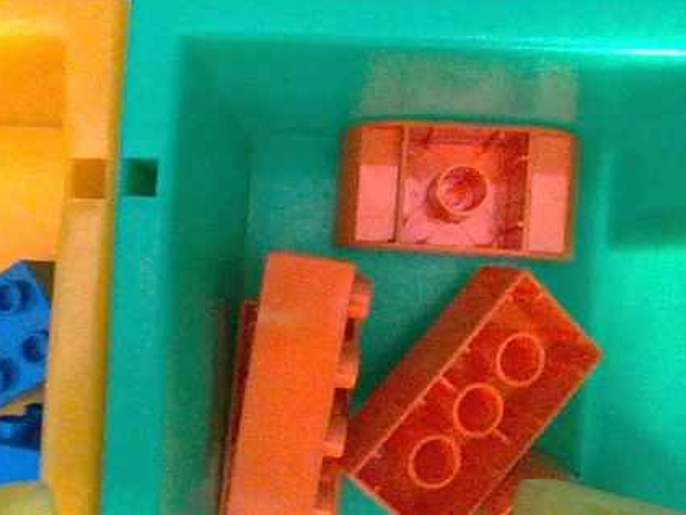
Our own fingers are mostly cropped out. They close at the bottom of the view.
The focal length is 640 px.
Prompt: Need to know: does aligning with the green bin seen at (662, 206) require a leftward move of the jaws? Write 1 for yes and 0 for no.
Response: 0

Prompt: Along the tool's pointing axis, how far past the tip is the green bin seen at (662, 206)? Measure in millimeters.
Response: 65

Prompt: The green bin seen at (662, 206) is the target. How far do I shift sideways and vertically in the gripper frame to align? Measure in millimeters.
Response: 85 right, 24 up

